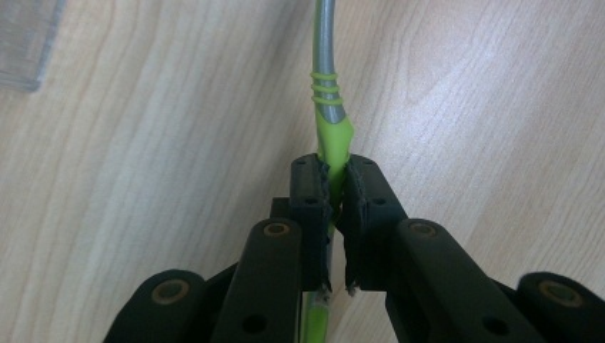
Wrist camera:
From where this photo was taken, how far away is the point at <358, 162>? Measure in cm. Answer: 10.0
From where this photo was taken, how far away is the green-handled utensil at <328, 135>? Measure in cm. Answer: 9.6
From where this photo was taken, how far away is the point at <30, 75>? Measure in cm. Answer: 12.5
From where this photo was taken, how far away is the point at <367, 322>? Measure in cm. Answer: 13.4
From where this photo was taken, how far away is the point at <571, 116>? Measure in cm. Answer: 12.6
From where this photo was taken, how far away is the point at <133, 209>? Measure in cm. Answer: 13.3
